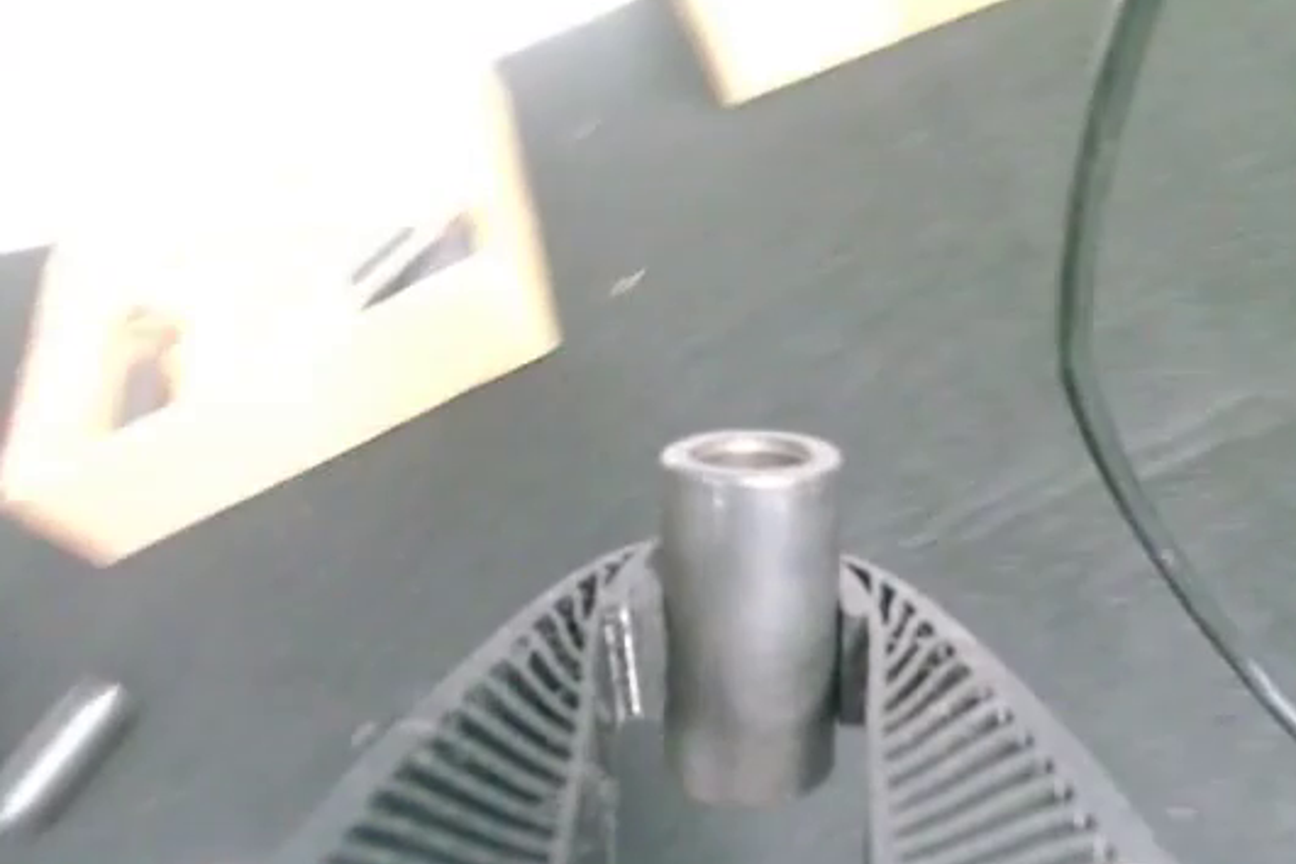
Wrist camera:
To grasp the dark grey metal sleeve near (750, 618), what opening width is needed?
1.8cm
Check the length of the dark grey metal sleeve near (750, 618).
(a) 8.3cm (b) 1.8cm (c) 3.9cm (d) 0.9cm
(c)
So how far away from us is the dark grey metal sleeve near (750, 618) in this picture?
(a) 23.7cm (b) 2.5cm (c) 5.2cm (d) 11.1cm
(d)
